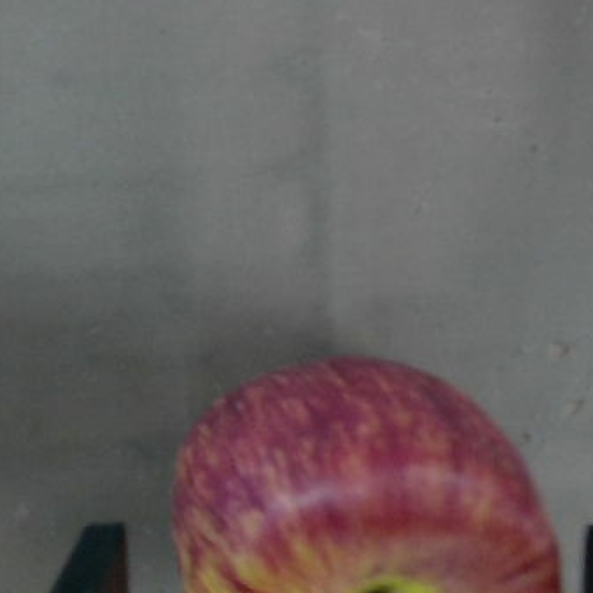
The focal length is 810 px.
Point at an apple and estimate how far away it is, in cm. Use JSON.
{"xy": [366, 544], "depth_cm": 12.3}
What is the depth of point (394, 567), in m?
0.124
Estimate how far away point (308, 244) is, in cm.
17.5
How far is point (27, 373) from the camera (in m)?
0.179
